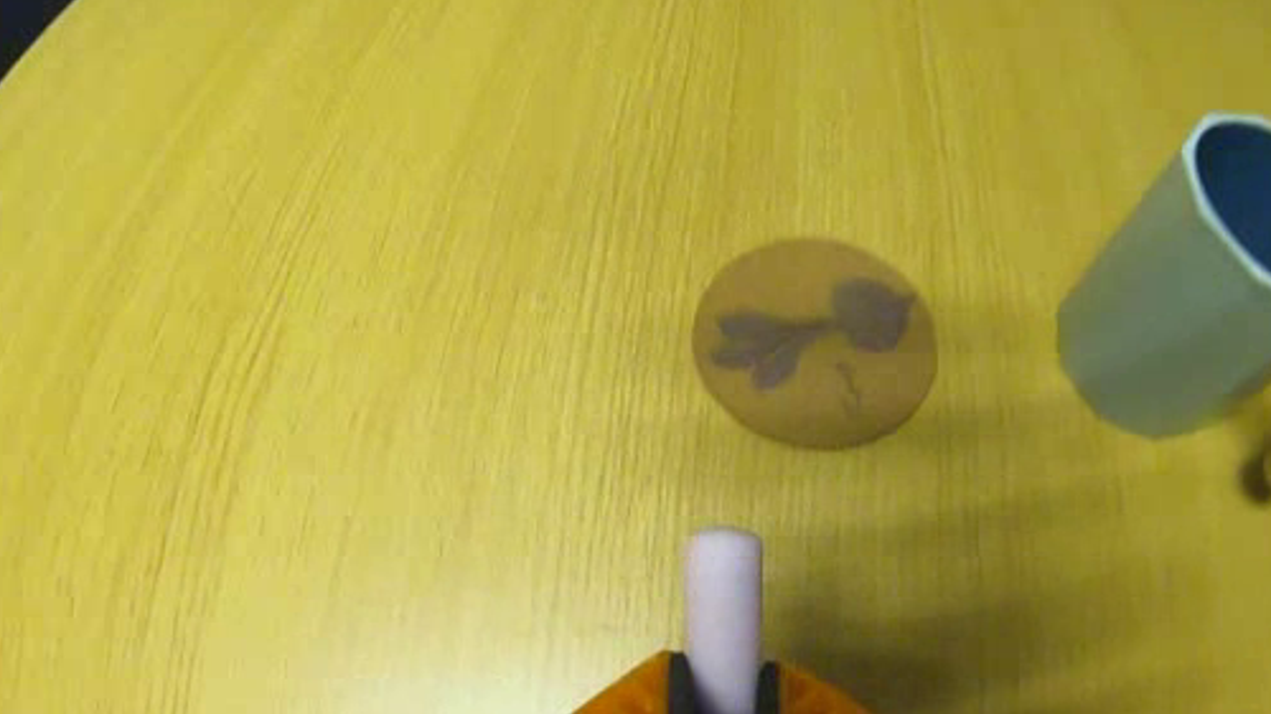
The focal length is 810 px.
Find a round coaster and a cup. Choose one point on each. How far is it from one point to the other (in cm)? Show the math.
Round coaster: pixel (807, 336), depth ~ 28.0 cm
Cup: pixel (1236, 278), depth ~ 18.6 cm
Difference across the image ~ 10.9 cm
Depth difference = 28.0 - 18.6 = 9.4 cm
Distance = sqrt(difference across the image**2 + depth difference**2) = sqrt(10.9**2 + 9.4**2) = 14.4 cm
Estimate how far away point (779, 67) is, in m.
0.347
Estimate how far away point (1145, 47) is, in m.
0.387
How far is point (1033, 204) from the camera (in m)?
0.321
